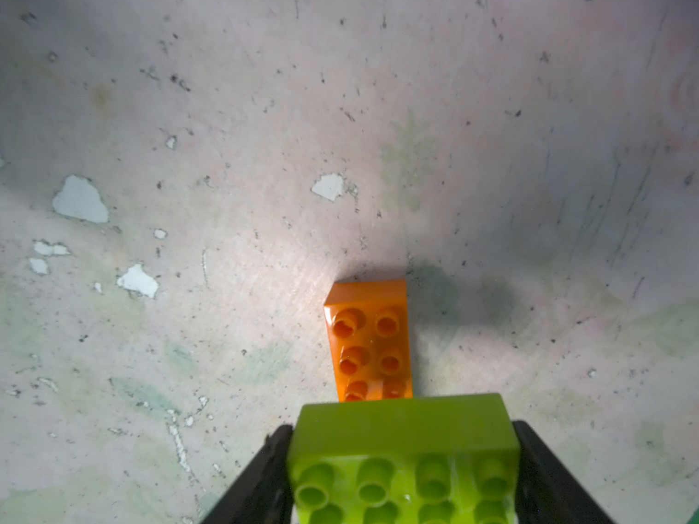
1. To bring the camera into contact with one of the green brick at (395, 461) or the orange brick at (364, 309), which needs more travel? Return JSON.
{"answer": "the orange brick"}
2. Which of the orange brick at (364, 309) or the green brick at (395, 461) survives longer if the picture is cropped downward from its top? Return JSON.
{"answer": "the green brick"}
